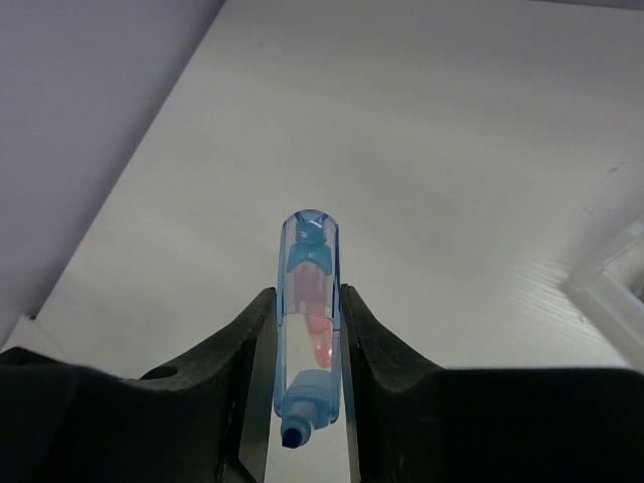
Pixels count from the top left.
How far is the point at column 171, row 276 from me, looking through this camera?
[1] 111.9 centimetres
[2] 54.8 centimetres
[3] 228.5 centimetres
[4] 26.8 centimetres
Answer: [2]
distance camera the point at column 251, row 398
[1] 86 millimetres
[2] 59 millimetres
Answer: [1]
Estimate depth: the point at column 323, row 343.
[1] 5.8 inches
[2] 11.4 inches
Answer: [1]
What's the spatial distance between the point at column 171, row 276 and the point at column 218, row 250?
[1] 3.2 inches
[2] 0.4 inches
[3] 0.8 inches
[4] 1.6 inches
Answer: [1]
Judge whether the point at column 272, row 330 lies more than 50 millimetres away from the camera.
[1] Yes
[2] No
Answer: [1]
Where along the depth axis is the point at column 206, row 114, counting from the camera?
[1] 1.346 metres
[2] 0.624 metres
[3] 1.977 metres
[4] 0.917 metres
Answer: [2]
